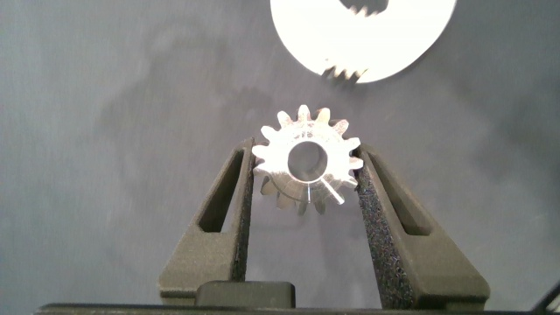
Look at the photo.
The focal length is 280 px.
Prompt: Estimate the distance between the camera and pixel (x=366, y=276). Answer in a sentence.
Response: The range from the camera to pixel (x=366, y=276) is 24.1 cm.

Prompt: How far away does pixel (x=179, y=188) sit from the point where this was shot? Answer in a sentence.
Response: From the look of it, pixel (x=179, y=188) is 24.3 cm from the camera.

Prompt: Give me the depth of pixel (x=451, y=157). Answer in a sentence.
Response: The estimated depth of pixel (x=451, y=157) from the camera is 24.0 cm.

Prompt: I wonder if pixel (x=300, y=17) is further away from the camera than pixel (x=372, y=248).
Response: yes

